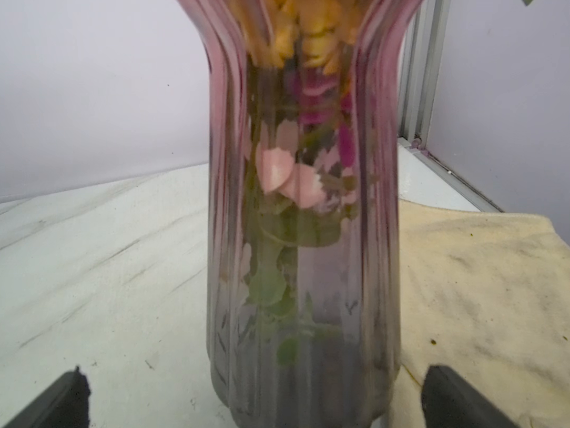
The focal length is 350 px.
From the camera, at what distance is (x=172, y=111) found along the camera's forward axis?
397mm

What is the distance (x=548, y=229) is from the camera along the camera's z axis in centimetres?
30.4

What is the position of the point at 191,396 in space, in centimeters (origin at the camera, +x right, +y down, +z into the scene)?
(-5.4, 9.6, 20.5)

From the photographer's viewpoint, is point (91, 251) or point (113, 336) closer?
point (113, 336)

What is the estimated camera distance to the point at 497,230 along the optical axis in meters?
0.31

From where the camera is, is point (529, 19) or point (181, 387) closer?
point (181, 387)

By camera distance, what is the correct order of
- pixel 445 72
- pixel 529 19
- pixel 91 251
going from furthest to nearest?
1. pixel 445 72
2. pixel 529 19
3. pixel 91 251

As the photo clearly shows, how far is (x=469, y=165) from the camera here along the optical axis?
0.42 meters

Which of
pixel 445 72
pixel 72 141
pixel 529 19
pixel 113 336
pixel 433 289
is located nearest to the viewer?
pixel 113 336

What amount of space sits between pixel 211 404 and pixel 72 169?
1.059 ft

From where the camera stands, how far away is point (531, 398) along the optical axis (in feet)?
0.63

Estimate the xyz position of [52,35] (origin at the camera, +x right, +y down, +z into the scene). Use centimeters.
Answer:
(-23.3, -16.6, 32.2)

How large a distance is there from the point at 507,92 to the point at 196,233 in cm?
32.4

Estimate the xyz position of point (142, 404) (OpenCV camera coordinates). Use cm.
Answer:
(-8.2, 10.0, 20.1)

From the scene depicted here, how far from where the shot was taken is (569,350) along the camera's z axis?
0.715 feet

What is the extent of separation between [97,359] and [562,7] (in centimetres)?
42.7

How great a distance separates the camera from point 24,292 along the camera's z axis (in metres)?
0.26

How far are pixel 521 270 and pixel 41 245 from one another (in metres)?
0.39

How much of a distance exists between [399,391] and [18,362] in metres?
0.23

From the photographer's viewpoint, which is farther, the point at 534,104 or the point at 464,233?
the point at 534,104

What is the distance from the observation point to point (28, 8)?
304mm

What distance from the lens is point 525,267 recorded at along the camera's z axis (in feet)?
0.89

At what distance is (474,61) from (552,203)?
0.15 m
